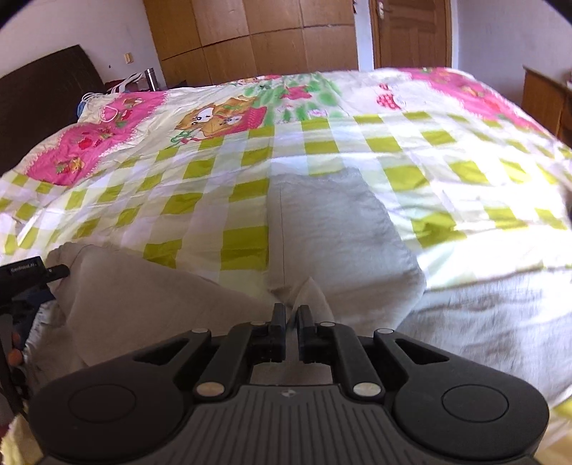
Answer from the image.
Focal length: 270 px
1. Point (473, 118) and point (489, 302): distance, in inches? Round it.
21 inches
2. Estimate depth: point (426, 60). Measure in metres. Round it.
2.05 metres
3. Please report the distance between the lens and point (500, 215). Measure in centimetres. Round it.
27 centimetres
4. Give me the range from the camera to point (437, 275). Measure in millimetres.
239 millimetres
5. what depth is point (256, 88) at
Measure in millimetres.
868 millimetres
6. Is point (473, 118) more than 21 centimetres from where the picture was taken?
yep
